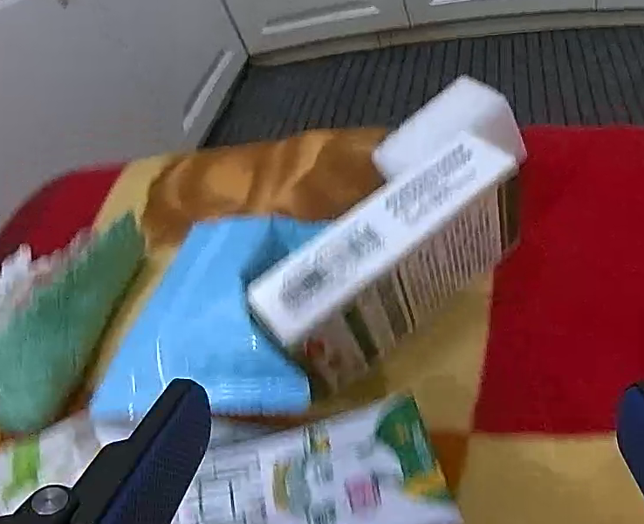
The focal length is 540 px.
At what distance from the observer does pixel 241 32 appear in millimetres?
1351

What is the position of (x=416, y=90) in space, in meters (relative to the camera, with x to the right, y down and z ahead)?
(0.205, -0.383, 1.148)

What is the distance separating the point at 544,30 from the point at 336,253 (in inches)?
48.31

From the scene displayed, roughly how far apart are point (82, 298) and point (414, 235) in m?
0.17

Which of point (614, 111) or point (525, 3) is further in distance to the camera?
point (525, 3)

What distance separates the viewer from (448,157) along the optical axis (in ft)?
0.63

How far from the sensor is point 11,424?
23.8cm

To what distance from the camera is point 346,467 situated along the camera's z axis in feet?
0.46

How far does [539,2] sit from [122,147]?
968 millimetres

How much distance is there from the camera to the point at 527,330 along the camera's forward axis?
0.19m

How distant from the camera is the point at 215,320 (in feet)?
0.61

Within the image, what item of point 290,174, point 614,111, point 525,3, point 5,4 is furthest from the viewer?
point 525,3

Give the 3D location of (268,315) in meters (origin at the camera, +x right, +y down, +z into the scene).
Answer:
(-0.017, 0.017, 0.172)

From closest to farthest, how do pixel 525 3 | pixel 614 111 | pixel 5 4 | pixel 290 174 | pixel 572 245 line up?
pixel 572 245 → pixel 290 174 → pixel 5 4 → pixel 614 111 → pixel 525 3

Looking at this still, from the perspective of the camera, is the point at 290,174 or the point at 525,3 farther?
the point at 525,3

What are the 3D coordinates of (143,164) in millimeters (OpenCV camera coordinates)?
(-128, -67, 365)

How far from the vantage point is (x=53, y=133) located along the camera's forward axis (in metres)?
0.81

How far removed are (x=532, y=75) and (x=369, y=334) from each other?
1060 mm

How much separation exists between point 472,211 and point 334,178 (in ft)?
0.37

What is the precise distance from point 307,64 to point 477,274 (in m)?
1.28

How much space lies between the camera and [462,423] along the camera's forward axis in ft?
0.59

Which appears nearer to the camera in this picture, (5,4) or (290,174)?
(290,174)

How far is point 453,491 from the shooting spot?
166 millimetres
